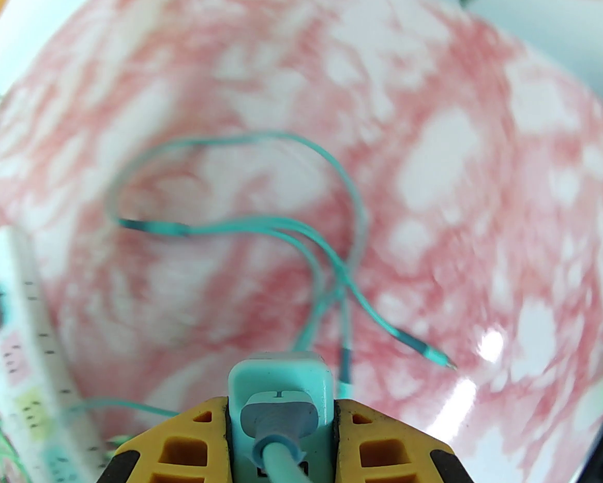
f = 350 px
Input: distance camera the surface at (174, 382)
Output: 184mm
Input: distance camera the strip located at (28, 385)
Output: 158mm
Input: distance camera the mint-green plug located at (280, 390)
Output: 77mm
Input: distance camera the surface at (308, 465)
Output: 69mm
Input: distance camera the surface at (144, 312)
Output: 196mm
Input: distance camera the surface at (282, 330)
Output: 187mm
